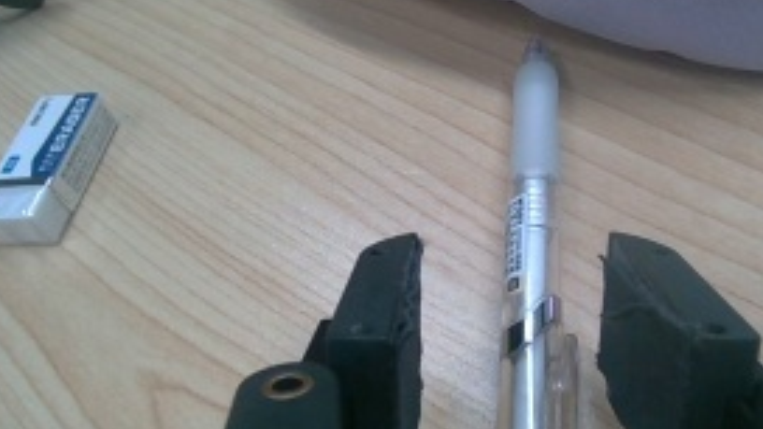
Prompt: What's the span of the white eraser @ (43, 172) along its longest direction?
Response: 4.5 centimetres

